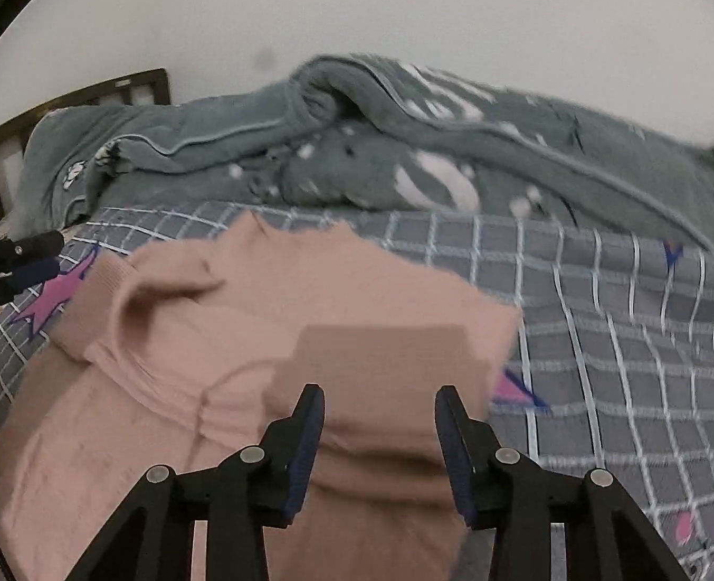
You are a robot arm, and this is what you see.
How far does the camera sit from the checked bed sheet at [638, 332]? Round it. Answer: 20 centimetres
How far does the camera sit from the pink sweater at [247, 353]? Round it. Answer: 19 centimetres
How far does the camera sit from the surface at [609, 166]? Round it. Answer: 26 centimetres
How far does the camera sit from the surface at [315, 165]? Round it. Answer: 36 centimetres
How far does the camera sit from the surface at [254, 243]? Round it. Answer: 32 centimetres
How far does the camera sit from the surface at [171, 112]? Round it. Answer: 51 centimetres
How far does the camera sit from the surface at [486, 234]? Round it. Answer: 29 centimetres
